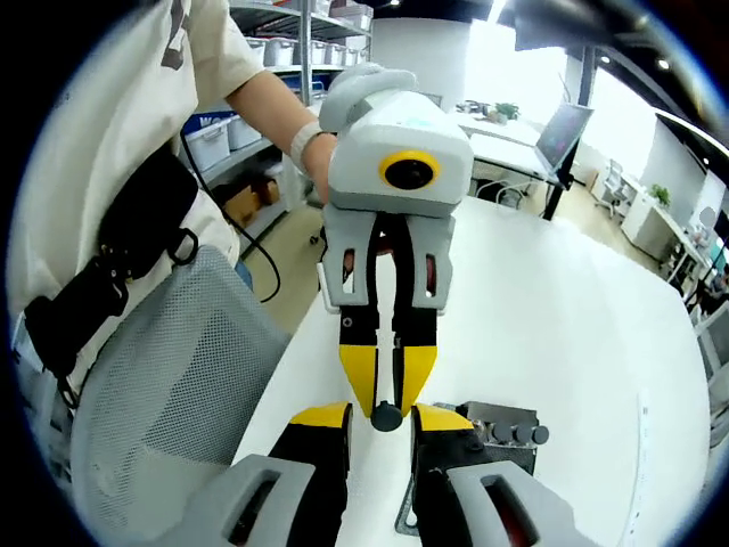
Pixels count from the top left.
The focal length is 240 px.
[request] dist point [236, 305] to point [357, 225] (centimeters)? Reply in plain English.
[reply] From point [236, 305] to point [357, 225] it is 19.6 centimeters.
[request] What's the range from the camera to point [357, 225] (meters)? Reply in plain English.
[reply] The range from the camera to point [357, 225] is 0.144 meters.
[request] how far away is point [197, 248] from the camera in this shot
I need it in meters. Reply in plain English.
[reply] The camera sees point [197, 248] at a depth of 0.196 meters.
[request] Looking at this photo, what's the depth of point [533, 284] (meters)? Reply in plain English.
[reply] Measured from the camera, point [533, 284] is 0.352 meters away.
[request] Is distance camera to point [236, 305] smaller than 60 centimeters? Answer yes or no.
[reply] yes
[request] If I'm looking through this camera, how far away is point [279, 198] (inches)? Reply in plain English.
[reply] Relative to the camera, point [279, 198] sits at a depth of 70.7 inches.
